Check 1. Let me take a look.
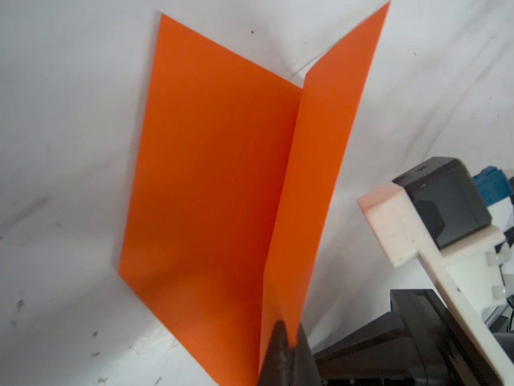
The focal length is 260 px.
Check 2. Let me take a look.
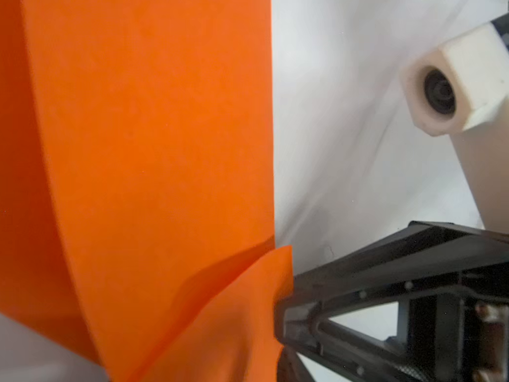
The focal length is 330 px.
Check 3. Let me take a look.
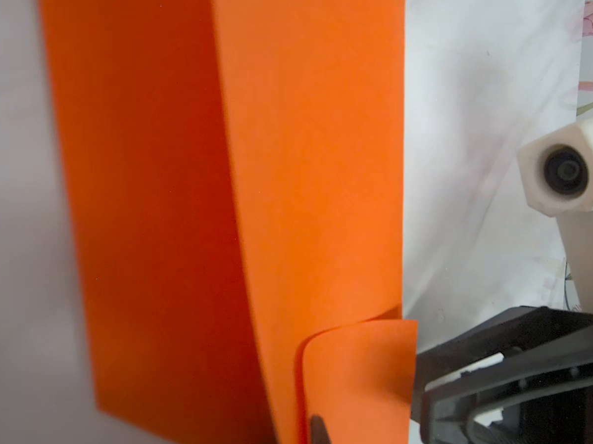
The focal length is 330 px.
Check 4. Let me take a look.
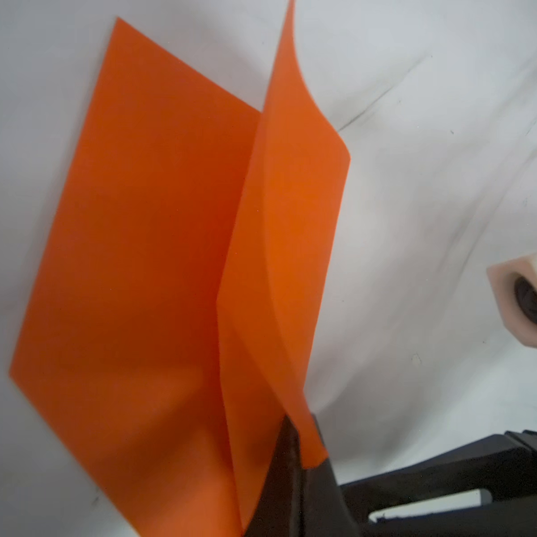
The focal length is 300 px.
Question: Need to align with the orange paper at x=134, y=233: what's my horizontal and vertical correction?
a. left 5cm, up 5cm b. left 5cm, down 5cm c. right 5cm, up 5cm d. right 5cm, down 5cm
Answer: a

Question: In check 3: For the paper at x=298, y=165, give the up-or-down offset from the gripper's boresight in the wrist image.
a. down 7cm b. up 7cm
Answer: b

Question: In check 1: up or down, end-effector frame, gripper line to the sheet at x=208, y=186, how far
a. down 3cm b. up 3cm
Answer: b

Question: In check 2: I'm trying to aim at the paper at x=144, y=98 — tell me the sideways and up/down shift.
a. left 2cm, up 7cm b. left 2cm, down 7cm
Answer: a

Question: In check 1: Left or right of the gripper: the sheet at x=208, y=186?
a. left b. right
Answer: a

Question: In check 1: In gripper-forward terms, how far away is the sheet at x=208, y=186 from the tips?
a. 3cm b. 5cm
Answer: b

